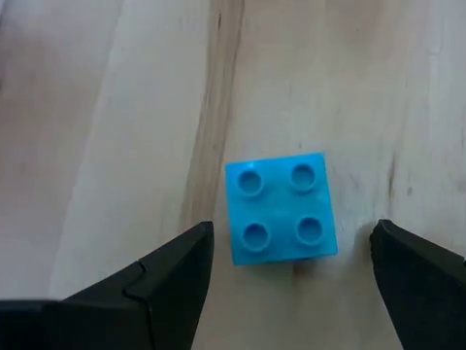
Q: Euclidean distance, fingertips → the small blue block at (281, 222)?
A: ~0.018 meters
